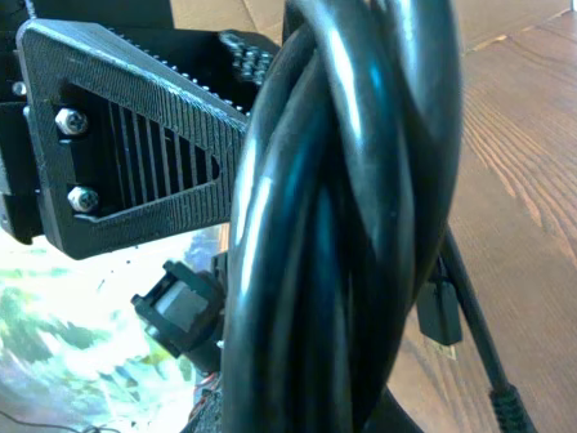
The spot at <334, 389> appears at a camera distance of 6.3 centimetres.
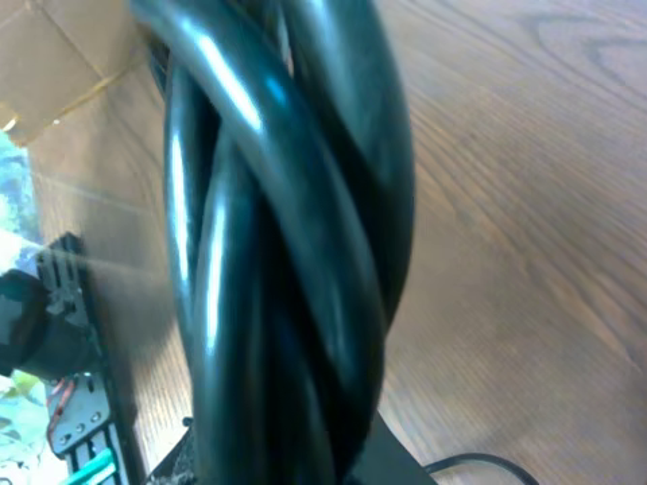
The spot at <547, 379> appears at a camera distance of 34.7 centimetres.
